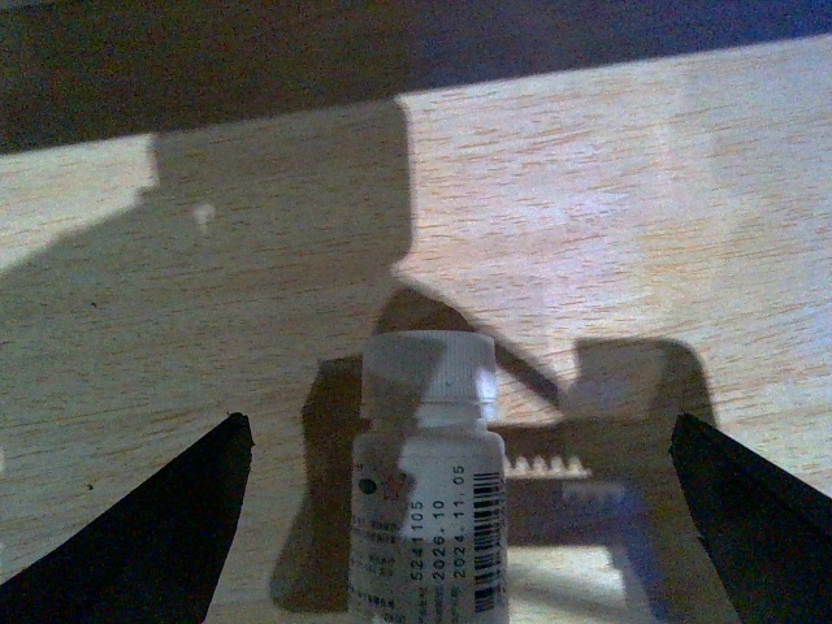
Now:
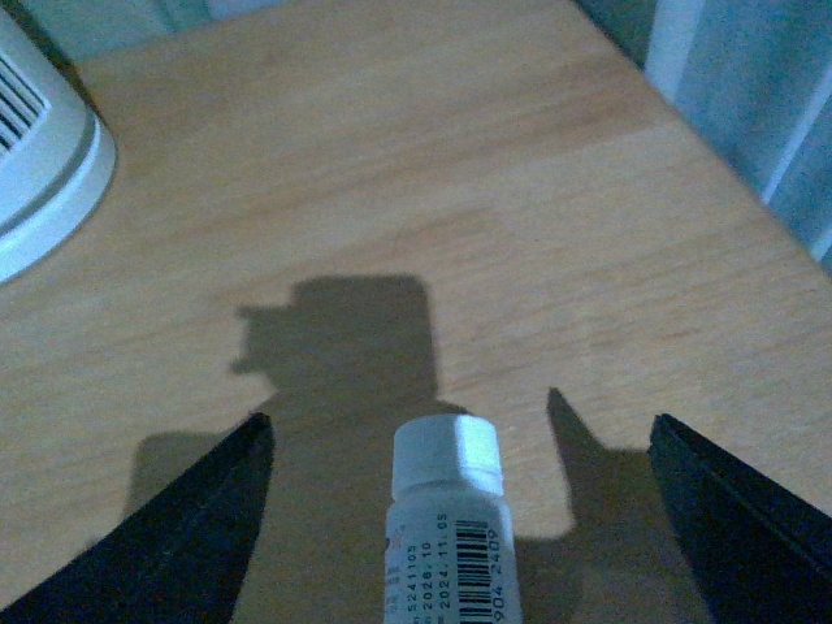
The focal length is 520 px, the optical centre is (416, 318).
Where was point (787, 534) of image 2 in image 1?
on the gripper
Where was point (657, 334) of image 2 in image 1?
out of view
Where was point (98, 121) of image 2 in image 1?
out of view
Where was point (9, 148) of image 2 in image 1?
out of view
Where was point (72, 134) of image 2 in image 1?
out of view
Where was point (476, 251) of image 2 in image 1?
out of view
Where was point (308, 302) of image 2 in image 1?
out of view
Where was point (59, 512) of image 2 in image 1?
out of view
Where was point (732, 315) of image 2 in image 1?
out of view
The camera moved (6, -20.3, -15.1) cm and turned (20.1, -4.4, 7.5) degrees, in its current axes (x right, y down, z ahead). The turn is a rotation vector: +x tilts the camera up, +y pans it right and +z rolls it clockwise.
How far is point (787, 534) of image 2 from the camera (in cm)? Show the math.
In image 1: it moves with the camera, so can't triangulate
Depth by eye ~ 6.9 cm
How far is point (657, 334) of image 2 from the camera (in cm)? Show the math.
In image 1: out of view, so can't triangulate
Depth by eye ~ 15.7 cm
